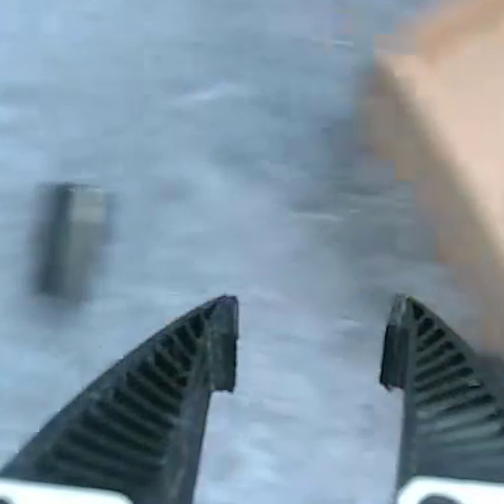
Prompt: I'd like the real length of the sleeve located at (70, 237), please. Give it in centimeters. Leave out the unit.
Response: 3.5

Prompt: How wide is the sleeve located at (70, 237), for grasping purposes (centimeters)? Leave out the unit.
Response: 2.2

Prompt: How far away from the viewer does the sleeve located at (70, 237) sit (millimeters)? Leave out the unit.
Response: 172

